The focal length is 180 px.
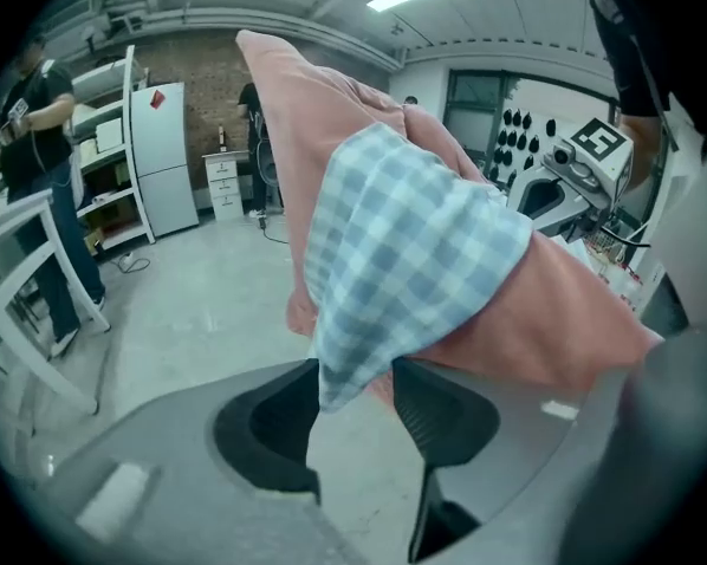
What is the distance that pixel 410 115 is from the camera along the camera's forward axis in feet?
1.422

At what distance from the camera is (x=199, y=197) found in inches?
67.13

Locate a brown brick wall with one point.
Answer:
[208,76]

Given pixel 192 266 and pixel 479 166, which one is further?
pixel 479 166

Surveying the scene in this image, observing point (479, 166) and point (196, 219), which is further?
point (479, 166)

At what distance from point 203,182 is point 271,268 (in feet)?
6.143

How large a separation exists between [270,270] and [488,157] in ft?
10.913

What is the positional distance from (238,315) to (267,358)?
294 millimetres

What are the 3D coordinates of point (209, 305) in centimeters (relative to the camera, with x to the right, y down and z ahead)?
(-73.8, 12.6, 77.4)

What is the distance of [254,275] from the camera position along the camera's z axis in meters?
1.004

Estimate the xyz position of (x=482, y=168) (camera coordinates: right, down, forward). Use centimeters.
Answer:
(203.7, -177.0, 211.6)

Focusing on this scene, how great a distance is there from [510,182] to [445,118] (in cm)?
157.5

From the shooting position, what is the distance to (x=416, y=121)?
43.6 centimetres

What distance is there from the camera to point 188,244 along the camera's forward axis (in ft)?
4.042

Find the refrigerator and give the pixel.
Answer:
(167, 153)

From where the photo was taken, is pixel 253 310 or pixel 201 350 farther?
pixel 253 310

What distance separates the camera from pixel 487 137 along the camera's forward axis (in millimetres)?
1858

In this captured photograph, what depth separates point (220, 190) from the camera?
5.070 ft

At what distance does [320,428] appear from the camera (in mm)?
457
